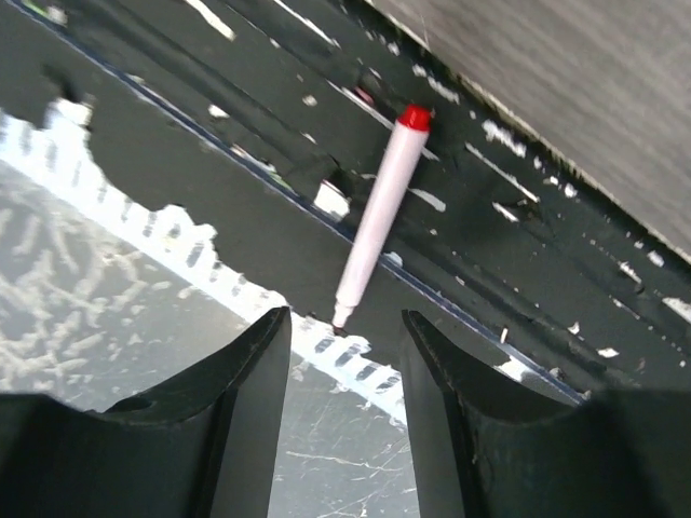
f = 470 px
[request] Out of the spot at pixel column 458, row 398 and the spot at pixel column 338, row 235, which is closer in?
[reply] the spot at pixel column 458, row 398
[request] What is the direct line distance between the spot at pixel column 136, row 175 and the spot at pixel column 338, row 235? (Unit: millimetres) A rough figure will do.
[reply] around 80 mm
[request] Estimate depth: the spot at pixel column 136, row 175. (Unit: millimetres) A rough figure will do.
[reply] around 177 mm
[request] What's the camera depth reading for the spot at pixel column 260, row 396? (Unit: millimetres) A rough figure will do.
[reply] around 98 mm
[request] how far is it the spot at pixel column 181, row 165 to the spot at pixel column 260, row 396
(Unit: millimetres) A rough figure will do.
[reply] around 103 mm
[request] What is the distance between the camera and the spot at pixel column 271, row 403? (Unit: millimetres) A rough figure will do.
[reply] around 110 mm
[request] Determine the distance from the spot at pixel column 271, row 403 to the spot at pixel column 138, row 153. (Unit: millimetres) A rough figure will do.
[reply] around 111 mm
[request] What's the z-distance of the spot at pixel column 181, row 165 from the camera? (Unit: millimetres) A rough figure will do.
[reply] around 169 mm
